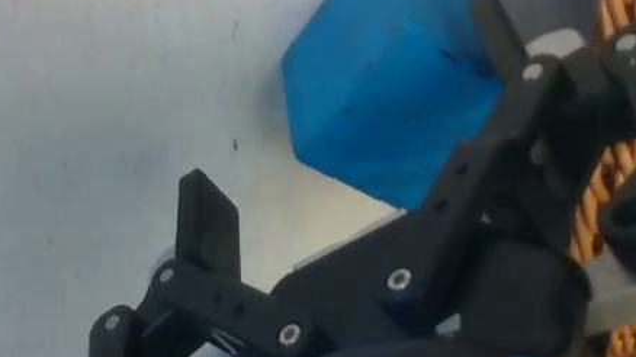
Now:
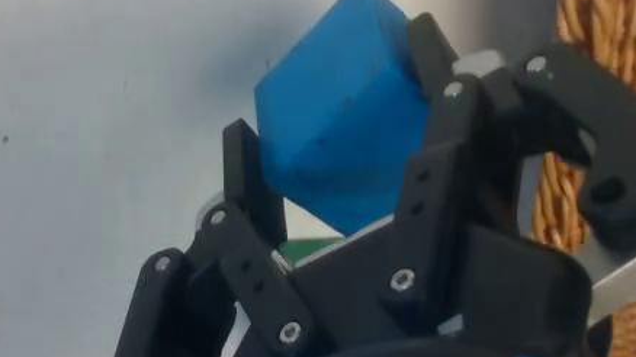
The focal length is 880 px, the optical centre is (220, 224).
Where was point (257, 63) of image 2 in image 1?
[222, 139]
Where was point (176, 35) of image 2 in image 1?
[123, 111]
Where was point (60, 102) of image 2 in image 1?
out of view
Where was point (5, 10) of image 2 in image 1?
out of view
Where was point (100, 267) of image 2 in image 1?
out of view
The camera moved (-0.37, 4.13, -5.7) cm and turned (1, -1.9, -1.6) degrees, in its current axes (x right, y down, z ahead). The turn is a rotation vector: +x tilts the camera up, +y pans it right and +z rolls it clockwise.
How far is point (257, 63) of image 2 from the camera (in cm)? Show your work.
In image 1: (222, 139)
Lens distortion: small
With the camera's turn undone = (222, 139) rotated by (-1, 1.9, 1.6) degrees = (253, 155)
Parallax in y = 155 − 63 = 92 px
Pixels from centre = 155 − 224 = -69 px
Depth = (focal length × move down − pixels from centre × move ahead) / parallax = (880 × 4.13 − (-69) × (-5.7)) / 92 = (3634.4 − 393.3) / 92 = 3241.1 / 92 = 35.2 cm
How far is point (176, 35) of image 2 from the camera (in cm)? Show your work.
In image 1: (123, 111)
Lens distortion: small
With the camera's turn undone = (123, 111) rotated by (-1, 1.9, 1.6) degrees = (156, 125)
Parallax in y = 125 − 35 = 90 px
Pixels from centre = 125 − 224 = -99 px
Depth = (focal length × move down − pixels from centre × move ahead) / parallax = (880 × 4.13 − (-99) × (-5.7)) / 90 = (3634.4 − 564.3) / 90 = 3070.1 / 90 = 34.1 cm
